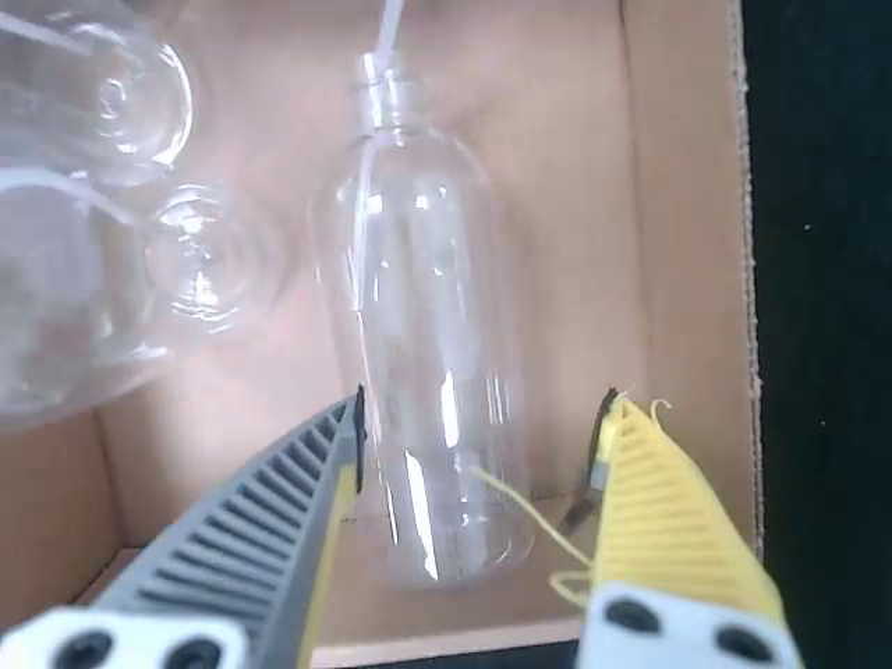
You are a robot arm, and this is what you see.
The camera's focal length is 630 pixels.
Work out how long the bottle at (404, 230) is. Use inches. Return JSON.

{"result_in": 5.2}

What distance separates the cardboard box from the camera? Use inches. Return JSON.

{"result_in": 6.2}

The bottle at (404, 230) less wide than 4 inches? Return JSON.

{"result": true}

